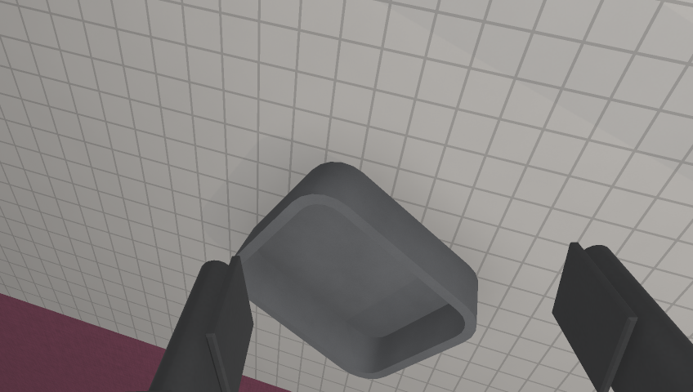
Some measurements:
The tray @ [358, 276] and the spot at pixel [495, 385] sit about 14.3 cm from each other.
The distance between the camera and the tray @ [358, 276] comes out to 30.7 cm.
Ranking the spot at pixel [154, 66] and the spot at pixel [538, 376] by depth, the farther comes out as the spot at pixel [538, 376].
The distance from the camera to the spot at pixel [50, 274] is 42.1 cm.
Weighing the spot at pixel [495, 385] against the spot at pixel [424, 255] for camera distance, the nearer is the spot at pixel [424, 255].
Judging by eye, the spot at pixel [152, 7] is 23.5 cm from the camera.
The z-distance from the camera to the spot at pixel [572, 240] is 24.9 cm.
